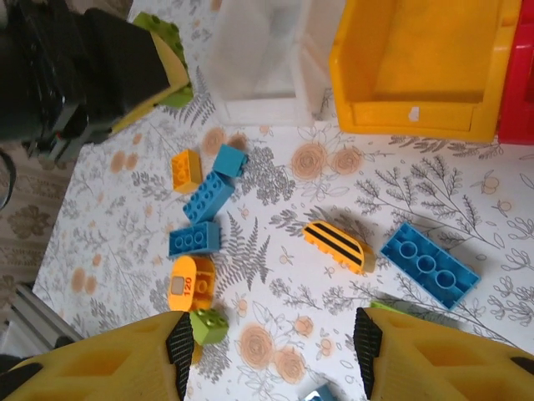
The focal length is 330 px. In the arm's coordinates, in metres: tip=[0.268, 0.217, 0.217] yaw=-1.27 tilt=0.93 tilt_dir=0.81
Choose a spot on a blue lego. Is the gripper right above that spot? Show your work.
Blue lego: pixel (445, 279)
Spot straight below the gripper: (413, 314)
Gap right in the image ≈ 0.028 m
Gap up in the image ≈ 0.024 m
Image right, in the arm's axes = (cos(yaw), sin(yaw)) = (cos(-1.27), sin(-1.27)) = (0.296, -0.955)
Image up, in the arm's axes = (-sin(yaw), cos(yaw)) = (0.955, 0.296)
Move = gap right * image right + gap up * image up = 0.028 * (0.296, -0.955) + 0.024 * (0.955, 0.296) = (0.031, -0.020) m
Goal = tip + move = (0.268, 0.217) + (0.031, -0.020) = (0.299, 0.197) m
Length of the move = sqrt(0.031^2 + (-0.020)^2) = 0.037 m
Lined up (within 0.02 m)? 0.037 >= 0.02, so no
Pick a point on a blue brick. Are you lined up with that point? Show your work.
Blue brick: pixel (215, 190)
Spot straight below the gripper: (413, 314)
Gap right in the image ≈ -0.190 m
Gap up in the image ≈ 0.140 m
Image right, in the arm's axes = (cos(yaw), sin(yaw)) = (cos(-1.27), sin(-1.27)) = (0.296, -0.955)
Image up, in the arm's axes = (-sin(yaw), cos(yaw)) = (0.955, 0.296)
Move = gap right * image right + gap up * image up = -0.190 * (0.296, -0.955) + 0.140 * (0.955, 0.296) = (0.077, 0.223) m
Goal = tip + move = (0.268, 0.217) + (0.077, 0.223) = (0.345, 0.440) m
Length of the move = sqrt(0.077^2 + 0.223^2) = 0.236 m
Lined up (within 0.02 m)? 0.236 >= 0.02, so no
